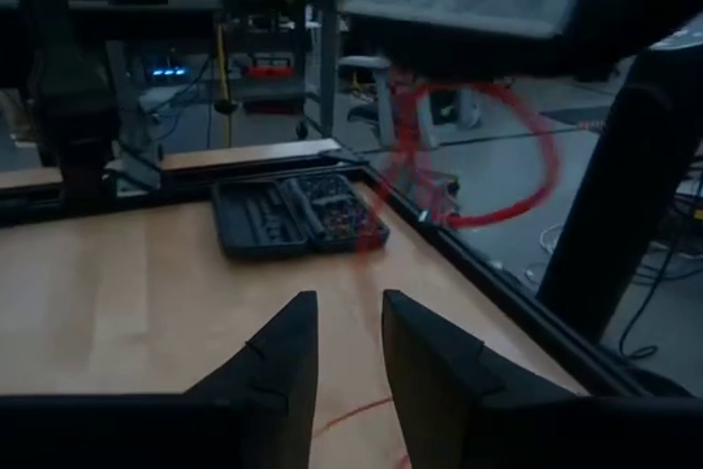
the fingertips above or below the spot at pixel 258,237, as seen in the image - Below.
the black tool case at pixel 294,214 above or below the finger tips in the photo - Above.
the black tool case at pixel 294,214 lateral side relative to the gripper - Left.
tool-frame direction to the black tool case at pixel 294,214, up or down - Down.
